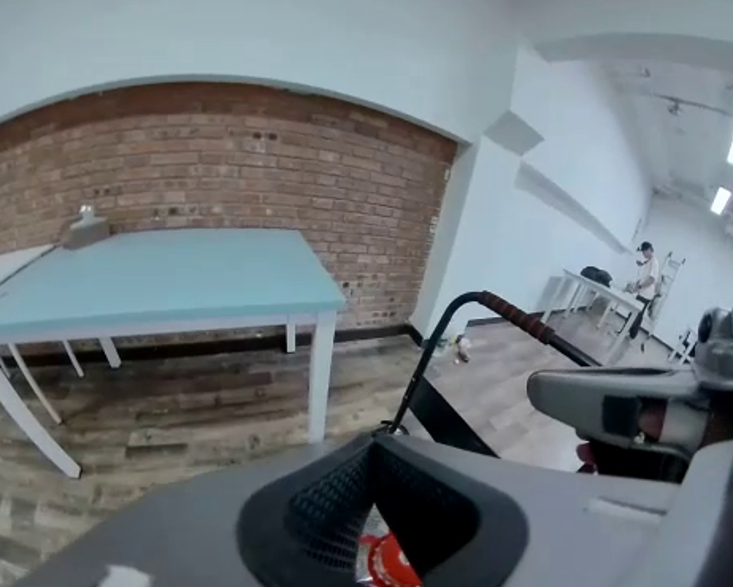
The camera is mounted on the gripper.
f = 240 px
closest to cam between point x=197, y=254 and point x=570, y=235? point x=197, y=254
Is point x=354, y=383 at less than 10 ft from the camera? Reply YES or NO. YES
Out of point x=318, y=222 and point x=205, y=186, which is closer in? point x=205, y=186
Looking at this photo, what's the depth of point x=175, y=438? 2.5 ft
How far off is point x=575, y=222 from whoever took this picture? 7.4 ft
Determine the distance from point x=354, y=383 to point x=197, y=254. 3.3 ft
